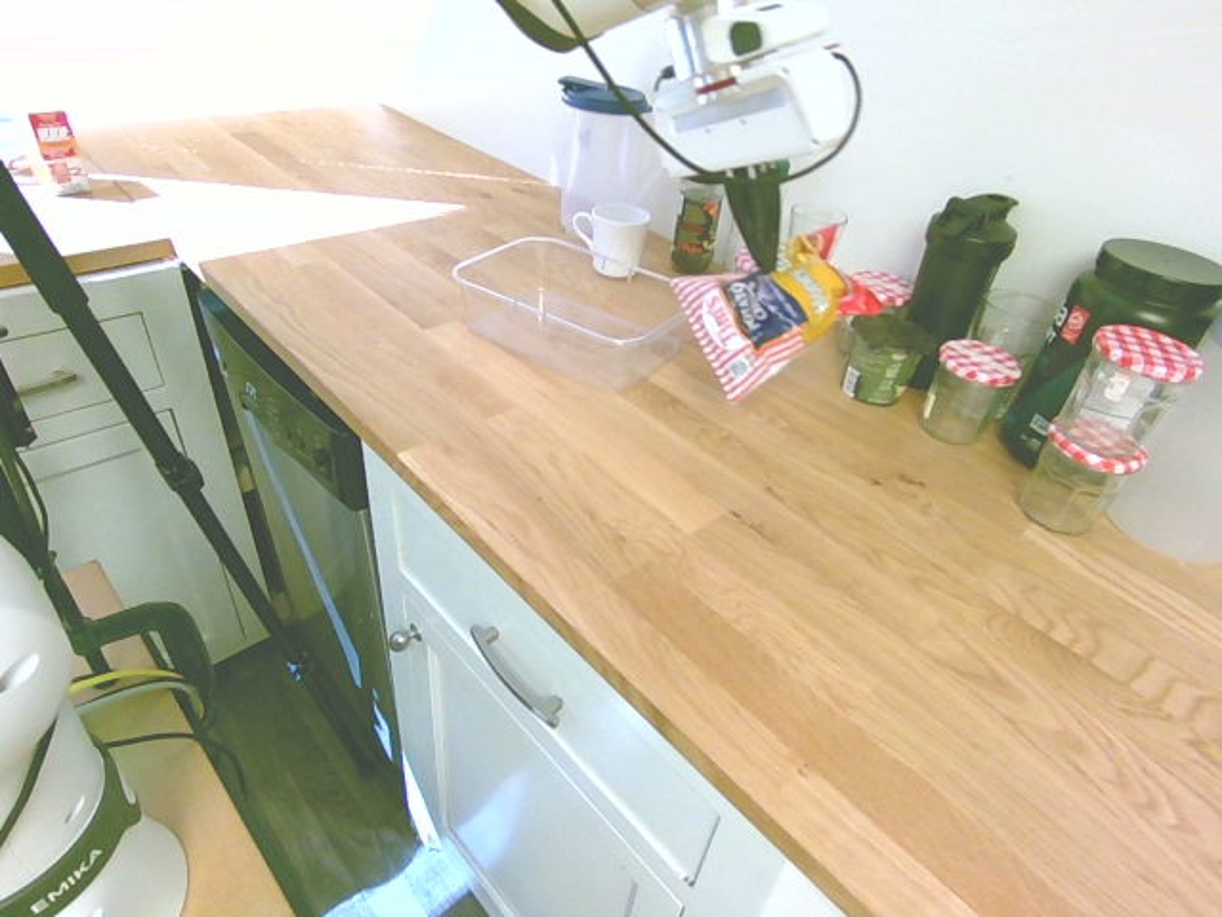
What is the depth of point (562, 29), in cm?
57.3
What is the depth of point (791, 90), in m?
0.571
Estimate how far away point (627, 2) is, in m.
0.545
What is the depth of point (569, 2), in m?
0.550
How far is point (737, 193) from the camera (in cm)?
68.2
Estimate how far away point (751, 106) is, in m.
0.615
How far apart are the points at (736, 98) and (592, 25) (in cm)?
13.6
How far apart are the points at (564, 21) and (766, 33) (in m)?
0.153
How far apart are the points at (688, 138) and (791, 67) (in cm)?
14.4
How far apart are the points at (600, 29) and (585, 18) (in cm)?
2.2
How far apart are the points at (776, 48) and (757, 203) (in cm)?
13.2
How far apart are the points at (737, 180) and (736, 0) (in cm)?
14.1
